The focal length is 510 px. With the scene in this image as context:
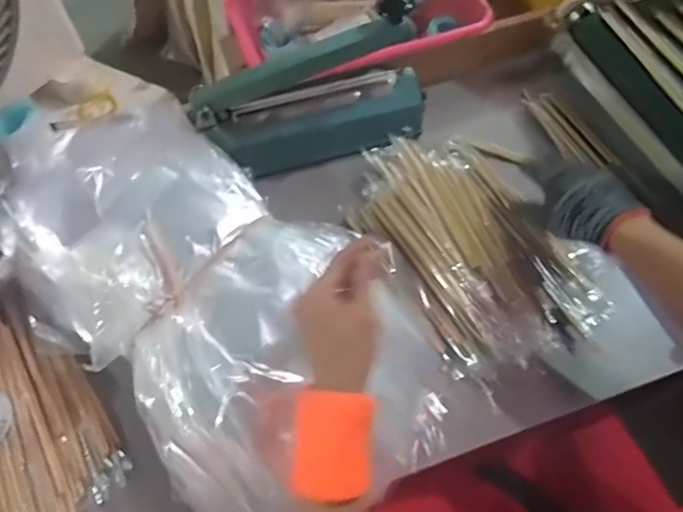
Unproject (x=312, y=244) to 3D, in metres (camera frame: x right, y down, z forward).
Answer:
(-0.030, -0.011, 0.524)

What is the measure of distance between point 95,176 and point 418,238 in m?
0.36

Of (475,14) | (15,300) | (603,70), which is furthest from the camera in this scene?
(475,14)

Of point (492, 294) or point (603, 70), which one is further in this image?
point (603, 70)

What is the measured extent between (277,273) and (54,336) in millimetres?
230

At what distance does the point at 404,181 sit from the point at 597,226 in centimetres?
22.9

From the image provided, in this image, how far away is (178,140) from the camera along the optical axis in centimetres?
58.6

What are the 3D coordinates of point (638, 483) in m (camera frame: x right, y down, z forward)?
(0.312, 0.240, 0.542)

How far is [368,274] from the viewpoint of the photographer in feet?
1.32

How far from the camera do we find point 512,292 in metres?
0.54

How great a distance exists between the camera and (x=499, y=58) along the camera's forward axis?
723 millimetres

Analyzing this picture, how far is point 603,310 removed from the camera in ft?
1.87

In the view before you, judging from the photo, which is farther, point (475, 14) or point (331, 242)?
point (475, 14)

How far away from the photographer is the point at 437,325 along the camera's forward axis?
56.3 cm

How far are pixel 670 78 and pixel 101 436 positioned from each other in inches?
29.26

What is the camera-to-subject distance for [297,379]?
17.86 inches

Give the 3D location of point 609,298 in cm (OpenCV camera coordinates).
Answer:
(30.1, 4.9, 58.1)

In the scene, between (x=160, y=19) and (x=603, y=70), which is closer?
(x=603, y=70)

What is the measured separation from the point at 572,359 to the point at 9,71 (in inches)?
28.18

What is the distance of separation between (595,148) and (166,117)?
0.56 metres

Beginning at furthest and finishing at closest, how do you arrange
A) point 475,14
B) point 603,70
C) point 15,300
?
point 475,14, point 603,70, point 15,300

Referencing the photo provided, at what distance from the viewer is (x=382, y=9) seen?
0.59 meters

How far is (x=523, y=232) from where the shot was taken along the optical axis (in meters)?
0.60
